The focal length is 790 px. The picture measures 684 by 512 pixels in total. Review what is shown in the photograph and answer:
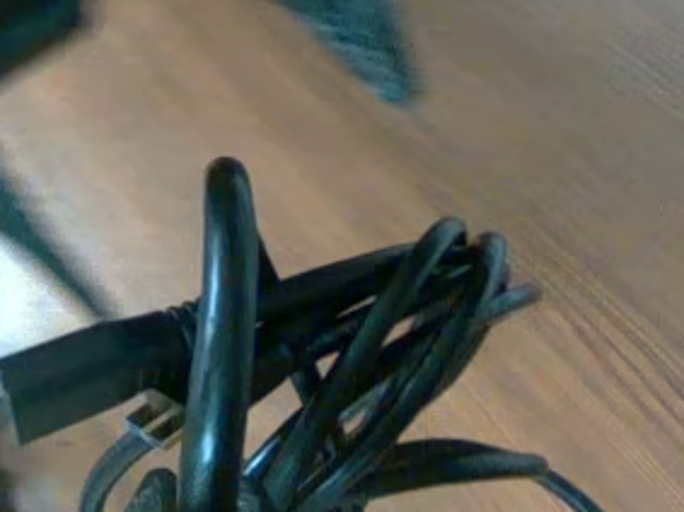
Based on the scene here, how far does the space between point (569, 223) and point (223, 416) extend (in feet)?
1.499

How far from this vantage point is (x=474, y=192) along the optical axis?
528mm

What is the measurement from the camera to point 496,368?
461mm

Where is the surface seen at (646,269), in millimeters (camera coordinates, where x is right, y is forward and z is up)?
(174, 492, -7)

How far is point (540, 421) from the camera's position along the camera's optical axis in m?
0.444

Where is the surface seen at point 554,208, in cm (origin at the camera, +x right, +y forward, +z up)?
(13.0, 51.9, 3.0)

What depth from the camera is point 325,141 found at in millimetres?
559

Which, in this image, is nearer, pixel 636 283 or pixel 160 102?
pixel 636 283

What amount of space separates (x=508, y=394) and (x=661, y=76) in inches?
10.50

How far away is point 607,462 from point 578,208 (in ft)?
0.528

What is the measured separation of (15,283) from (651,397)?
1.272ft

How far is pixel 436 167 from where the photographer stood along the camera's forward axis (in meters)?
0.540

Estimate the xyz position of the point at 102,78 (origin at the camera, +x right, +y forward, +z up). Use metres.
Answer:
(-0.193, 0.607, 0.143)

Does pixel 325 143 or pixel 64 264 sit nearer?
pixel 64 264

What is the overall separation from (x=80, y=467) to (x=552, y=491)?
0.252 meters

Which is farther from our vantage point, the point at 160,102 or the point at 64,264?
the point at 160,102

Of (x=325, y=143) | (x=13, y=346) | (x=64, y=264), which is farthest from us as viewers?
(x=325, y=143)

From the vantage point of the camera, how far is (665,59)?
1.913ft

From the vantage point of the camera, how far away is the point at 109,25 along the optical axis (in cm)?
64.1

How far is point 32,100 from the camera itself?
0.598 metres

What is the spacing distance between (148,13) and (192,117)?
0.440 ft

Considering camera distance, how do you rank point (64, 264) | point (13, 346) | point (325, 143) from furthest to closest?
point (325, 143) → point (13, 346) → point (64, 264)

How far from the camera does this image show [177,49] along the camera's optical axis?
61.9 centimetres
